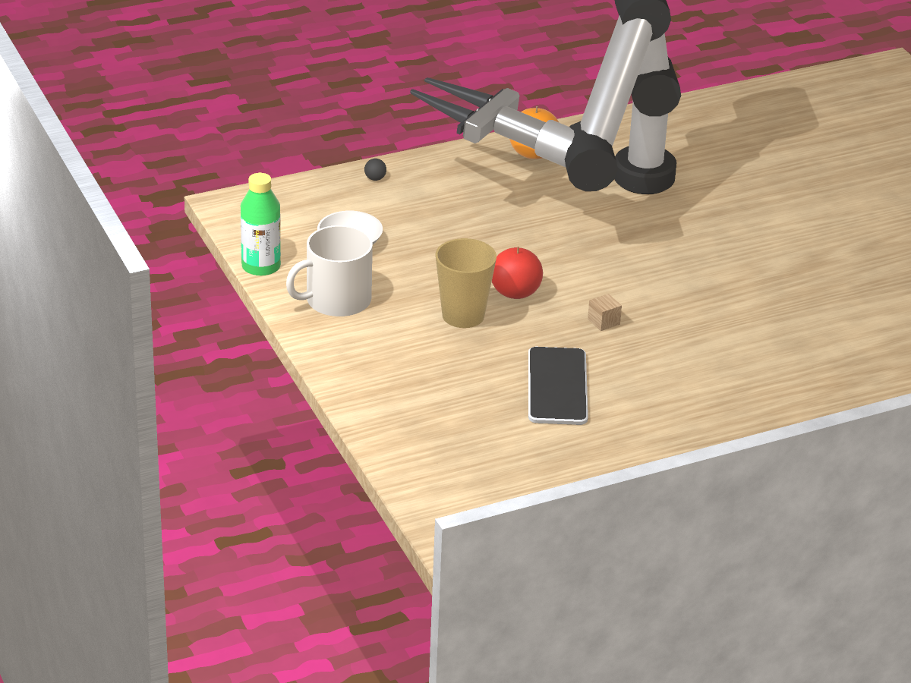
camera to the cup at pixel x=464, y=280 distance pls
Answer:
10.8 feet
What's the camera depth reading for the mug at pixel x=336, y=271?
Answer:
10.9 feet
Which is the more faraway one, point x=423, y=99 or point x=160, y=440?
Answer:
point x=160, y=440
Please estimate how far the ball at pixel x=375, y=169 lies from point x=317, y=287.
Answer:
1.1 feet
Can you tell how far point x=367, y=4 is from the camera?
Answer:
18.0 feet
